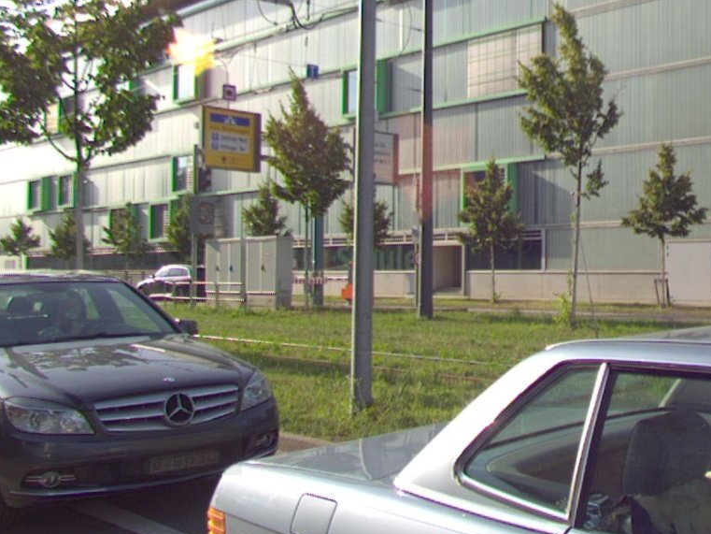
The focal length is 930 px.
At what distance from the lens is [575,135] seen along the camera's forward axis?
63.6 ft

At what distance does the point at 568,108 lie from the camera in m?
18.8

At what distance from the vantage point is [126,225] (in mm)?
75022

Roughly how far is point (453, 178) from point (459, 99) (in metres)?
4.41

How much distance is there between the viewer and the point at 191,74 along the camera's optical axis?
7668cm

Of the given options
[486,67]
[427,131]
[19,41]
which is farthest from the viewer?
[486,67]

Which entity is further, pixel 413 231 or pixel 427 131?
pixel 413 231

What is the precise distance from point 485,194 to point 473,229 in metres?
1.96

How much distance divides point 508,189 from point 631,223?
849 centimetres

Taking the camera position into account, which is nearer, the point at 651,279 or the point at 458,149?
the point at 651,279

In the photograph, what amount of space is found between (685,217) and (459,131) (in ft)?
53.0

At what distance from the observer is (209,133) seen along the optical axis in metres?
37.2

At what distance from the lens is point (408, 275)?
56821mm

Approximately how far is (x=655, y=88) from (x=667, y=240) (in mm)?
7198

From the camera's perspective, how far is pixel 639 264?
1713 inches

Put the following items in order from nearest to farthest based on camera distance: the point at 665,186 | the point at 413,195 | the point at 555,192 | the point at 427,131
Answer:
the point at 427,131 < the point at 665,186 < the point at 555,192 < the point at 413,195

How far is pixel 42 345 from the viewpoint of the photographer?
738 cm

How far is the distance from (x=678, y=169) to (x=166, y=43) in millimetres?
33118

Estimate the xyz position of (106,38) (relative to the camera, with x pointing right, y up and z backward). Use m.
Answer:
(-3.25, 3.00, -13.39)

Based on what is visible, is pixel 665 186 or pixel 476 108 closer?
pixel 665 186

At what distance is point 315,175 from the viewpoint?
27.1 meters

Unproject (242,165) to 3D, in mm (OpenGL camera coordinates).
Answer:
(-4238, 3885, -38007)

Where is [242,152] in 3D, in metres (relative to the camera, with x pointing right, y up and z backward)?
(-4.23, 4.35, -37.98)
